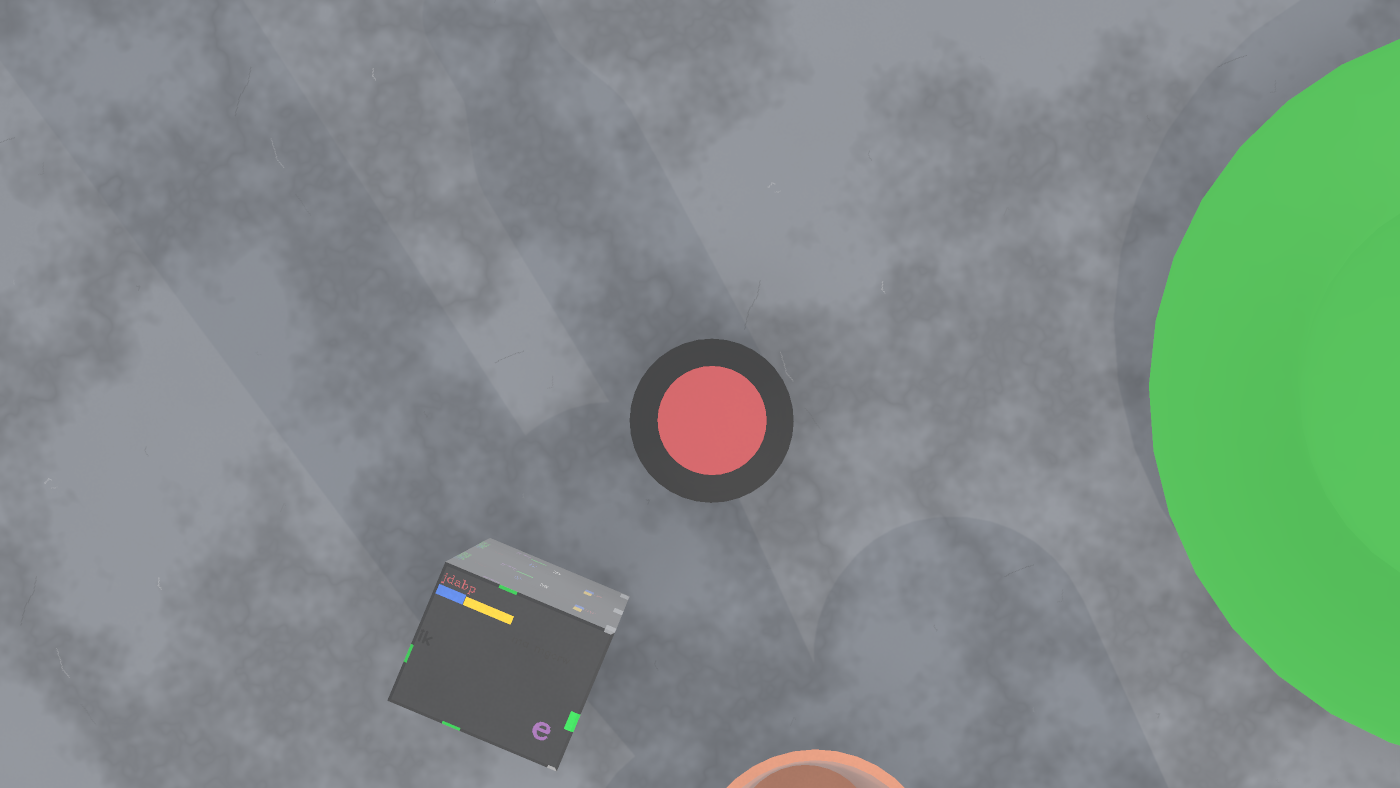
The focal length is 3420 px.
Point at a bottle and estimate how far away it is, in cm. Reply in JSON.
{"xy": [711, 420], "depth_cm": 94.2}
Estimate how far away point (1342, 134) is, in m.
1.034
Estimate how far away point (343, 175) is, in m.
1.048
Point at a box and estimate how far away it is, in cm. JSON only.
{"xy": [509, 650], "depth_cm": 86.1}
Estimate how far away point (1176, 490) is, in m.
1.028
